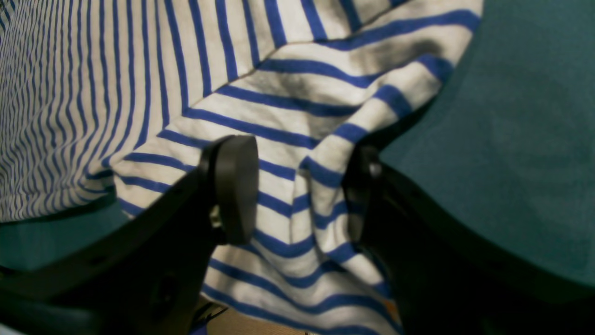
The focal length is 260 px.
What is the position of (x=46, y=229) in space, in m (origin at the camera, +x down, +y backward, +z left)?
(0.054, -0.224, 0.224)

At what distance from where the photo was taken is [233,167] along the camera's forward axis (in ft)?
0.27

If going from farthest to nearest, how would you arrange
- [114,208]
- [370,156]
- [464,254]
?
1. [114,208]
2. [370,156]
3. [464,254]

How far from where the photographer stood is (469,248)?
2.27 inches

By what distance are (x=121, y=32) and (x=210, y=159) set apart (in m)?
0.15

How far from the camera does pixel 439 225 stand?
6.5cm

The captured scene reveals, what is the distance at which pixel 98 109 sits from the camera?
0.611ft

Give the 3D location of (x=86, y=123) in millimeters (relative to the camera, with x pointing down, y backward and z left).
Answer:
(-34, -191, 160)

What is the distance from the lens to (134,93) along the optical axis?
0.17 m

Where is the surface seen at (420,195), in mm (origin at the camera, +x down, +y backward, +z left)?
(8, -76, -37)

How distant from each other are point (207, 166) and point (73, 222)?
7.90 inches

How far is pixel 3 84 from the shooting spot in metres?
0.25

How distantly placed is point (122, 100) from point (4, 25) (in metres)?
0.20

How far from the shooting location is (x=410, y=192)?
0.08m

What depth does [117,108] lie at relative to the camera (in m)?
0.18

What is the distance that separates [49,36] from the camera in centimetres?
20.4

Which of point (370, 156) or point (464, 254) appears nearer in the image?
point (464, 254)

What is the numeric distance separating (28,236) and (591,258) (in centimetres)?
38.9

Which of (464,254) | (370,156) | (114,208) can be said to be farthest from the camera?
(114,208)

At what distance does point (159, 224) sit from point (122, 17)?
171mm

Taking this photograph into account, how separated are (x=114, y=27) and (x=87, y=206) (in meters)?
0.13
